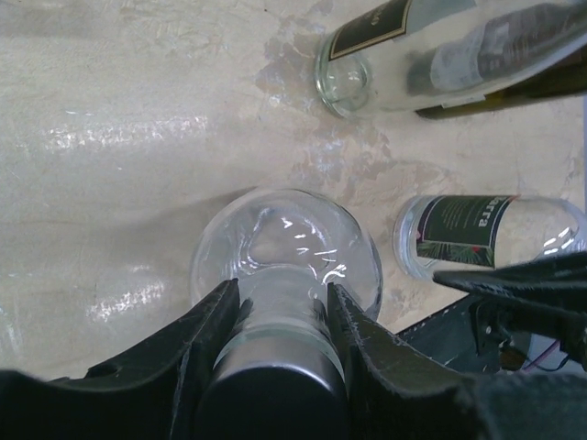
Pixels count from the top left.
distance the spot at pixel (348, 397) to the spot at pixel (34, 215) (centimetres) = 23
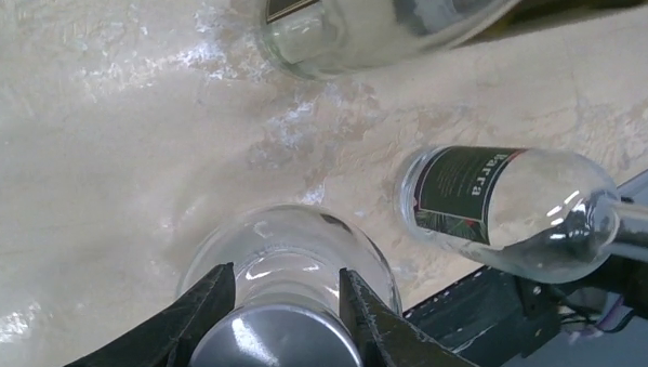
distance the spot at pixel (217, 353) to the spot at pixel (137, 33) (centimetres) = 28
